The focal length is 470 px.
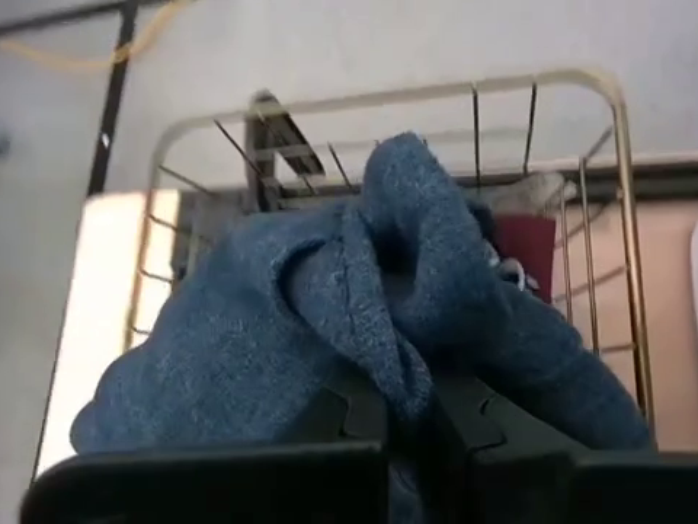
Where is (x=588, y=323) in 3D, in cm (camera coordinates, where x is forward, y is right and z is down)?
(28.0, 14.3, 3.7)

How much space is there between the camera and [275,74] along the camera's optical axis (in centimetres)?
144.6

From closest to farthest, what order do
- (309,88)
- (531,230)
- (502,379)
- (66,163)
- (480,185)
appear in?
(502,379), (531,230), (480,185), (309,88), (66,163)

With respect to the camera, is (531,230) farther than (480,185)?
No

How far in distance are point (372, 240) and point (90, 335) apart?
351mm

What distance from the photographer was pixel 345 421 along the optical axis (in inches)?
2.57

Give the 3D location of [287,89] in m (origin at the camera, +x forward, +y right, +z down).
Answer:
(1.417, -0.185, -0.517)

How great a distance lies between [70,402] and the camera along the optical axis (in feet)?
1.192

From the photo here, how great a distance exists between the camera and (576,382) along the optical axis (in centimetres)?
10.0

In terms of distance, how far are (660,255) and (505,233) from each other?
9.8 cm

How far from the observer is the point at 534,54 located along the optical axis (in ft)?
4.004

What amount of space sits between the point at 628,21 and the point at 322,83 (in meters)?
0.814

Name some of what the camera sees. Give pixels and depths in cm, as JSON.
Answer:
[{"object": "navy cloth", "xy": [393, 368], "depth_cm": 7.8}, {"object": "maroon cloth", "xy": [531, 265], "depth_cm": 25.7}]

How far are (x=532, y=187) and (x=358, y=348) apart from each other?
249 mm

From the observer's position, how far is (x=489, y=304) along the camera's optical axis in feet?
0.286

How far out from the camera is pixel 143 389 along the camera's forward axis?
0.107 meters

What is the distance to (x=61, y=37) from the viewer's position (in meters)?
1.801

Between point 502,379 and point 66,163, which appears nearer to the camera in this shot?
point 502,379
